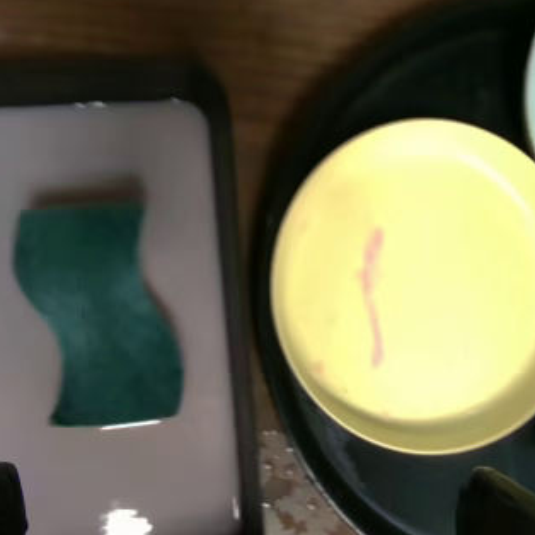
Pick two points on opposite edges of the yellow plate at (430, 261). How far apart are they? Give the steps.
Real size ≈ 18.4 cm
Opposite edges: (355, 433), (501, 141)
Apparent size = √((501 − 355)² + (433 − 141)²) = 326 px
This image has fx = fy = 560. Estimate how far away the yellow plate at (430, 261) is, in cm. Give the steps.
Distance = focal length × real size / apparent size = 560 × 18.4 / 326 = 31.6 cm
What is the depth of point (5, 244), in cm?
29.7
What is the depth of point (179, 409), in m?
0.307
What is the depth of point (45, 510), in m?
0.297
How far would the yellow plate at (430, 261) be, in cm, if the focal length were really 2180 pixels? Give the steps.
Distance = focal length × real size / apparent size = 2180 × 18.4 / 326 = 123.0 cm
